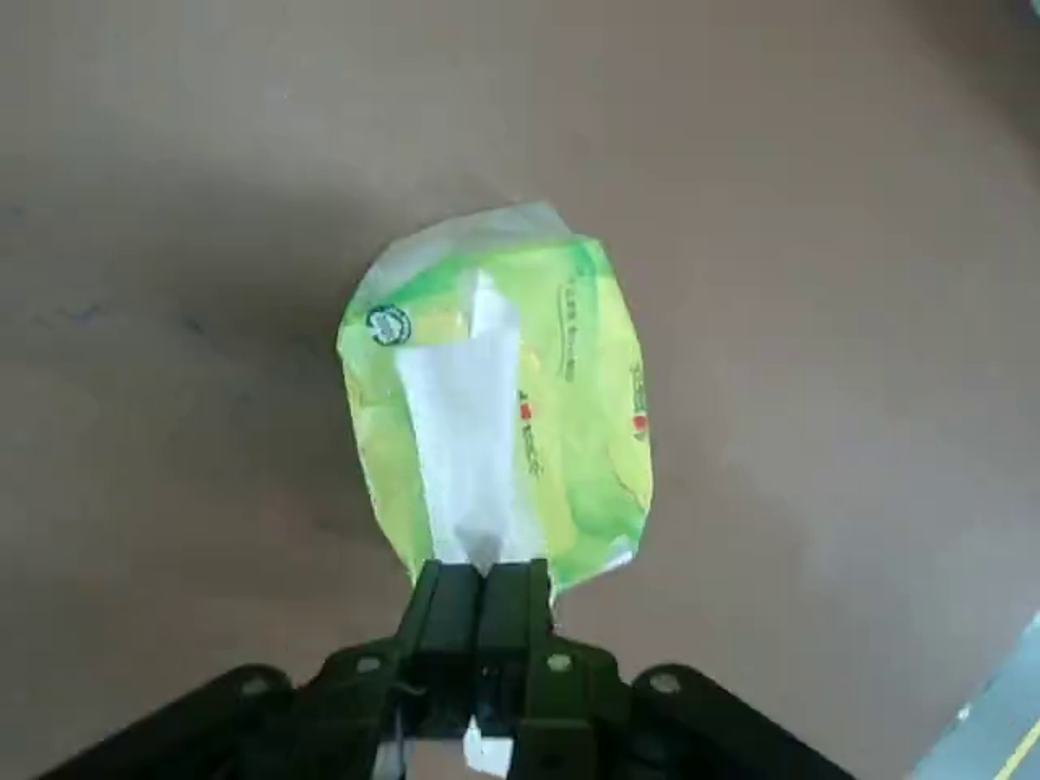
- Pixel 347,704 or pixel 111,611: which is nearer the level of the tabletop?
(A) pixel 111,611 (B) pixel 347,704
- A
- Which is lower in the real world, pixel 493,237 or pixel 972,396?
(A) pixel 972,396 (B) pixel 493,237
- A
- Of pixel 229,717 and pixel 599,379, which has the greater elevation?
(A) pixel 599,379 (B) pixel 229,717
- B
